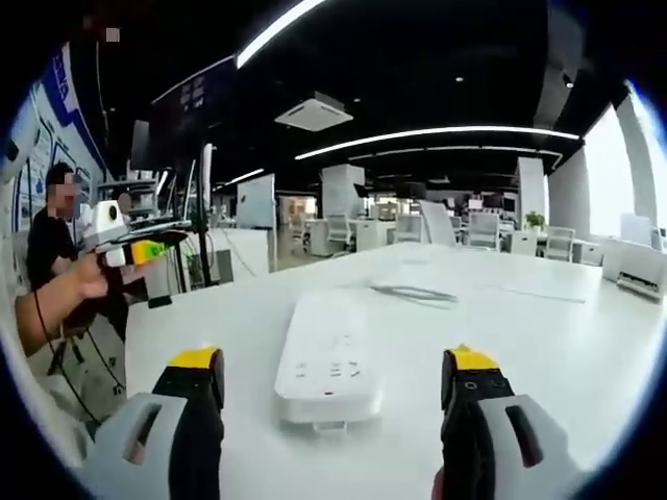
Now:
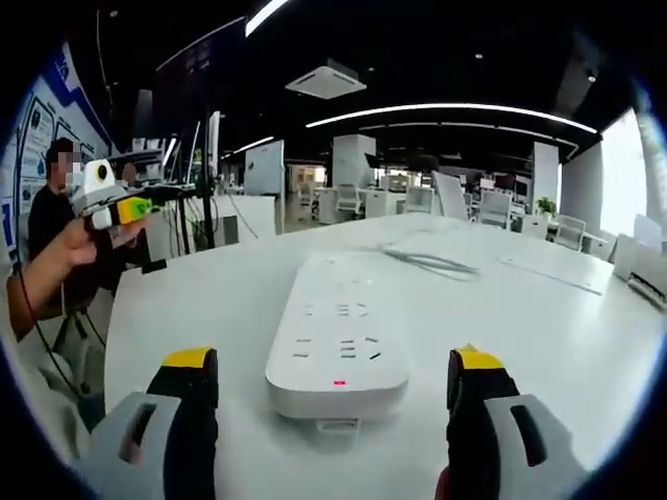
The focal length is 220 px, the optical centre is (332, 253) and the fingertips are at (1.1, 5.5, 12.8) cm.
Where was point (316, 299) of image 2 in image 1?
[311, 334]
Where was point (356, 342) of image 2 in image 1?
[342, 364]
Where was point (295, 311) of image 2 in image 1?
[295, 342]
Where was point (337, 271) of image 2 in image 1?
[329, 307]
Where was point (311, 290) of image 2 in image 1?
[306, 326]
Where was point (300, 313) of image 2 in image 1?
[298, 345]
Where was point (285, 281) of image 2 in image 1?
[283, 318]
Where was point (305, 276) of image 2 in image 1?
[301, 314]
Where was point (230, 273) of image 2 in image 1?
[234, 310]
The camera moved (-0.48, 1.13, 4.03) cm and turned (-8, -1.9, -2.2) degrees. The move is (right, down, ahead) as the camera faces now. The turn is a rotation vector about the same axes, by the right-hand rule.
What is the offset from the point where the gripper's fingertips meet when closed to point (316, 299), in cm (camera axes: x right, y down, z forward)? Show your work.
In image 1: (311, 334)
Lens distortion: small
Without the rotation = (311, 334) rotated by (8, 1.9, 2.2) degrees = (317, 300)
Parallax in x = 317 - 316 = 1 px, too small to triangulate
Depth by eye: about 16.1 cm
Right of the camera = (x - centre x) * depth / focal length = (316 - 332) * 16.1 / 220 = -1.2 cm
Down from the camera = (y - centre y) * depth / focal length = (299 - 253) * 16.1 / 220 = 3.4 cm
From the fingertips = (right, down, depth) - fingertips = (-1.2, 3.4, 16.1) - (1.1, 5.5, 12.8) = (-2.3, -2.1, 3.3) cm
Would the fingertips close on that exact spot? no
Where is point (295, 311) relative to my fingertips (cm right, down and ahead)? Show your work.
In image 1: (295, 342)
Lens distortion: small
Without the rotation = (295, 342) rotated by (8, 1.9, 2.2) degrees = (301, 306)
Parallax in x = 301 - 295 = 6 px, too small to triangulate
Depth by eye: about 14.4 cm
Right of the camera: about -2.5 cm
Down from the camera: about 4.0 cm
From the fingertips = (right, down, depth) - fingertips = (-2.5, 4.0, 14.4) - (1.1, 5.5, 12.8) = (-3.6, -1.5, 1.6) cm
Would the fingertips close on that exact spot? no
